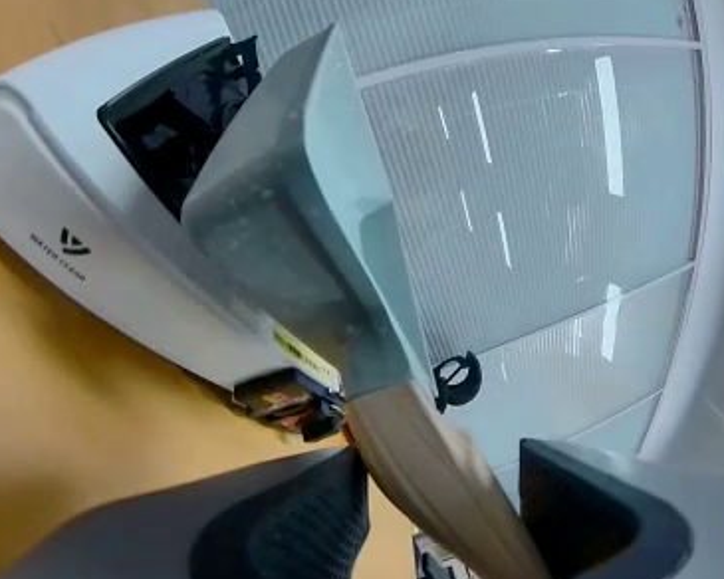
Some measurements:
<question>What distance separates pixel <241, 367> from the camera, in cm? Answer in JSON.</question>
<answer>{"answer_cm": 18.8}</answer>
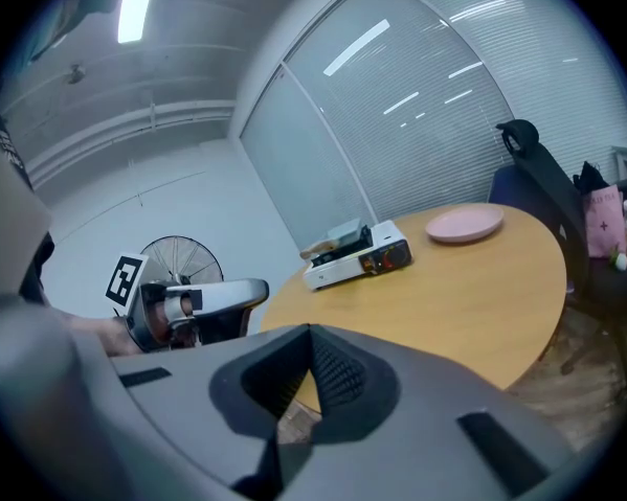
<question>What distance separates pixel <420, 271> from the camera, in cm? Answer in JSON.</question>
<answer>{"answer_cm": 34.5}</answer>
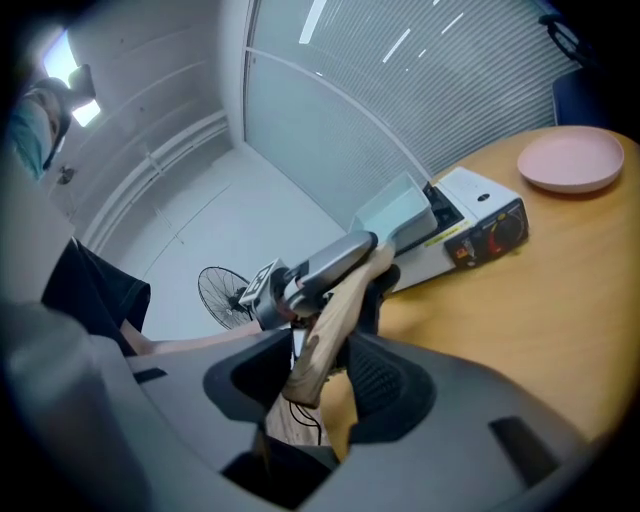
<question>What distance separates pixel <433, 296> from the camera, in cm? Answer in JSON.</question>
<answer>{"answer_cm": 22.3}</answer>
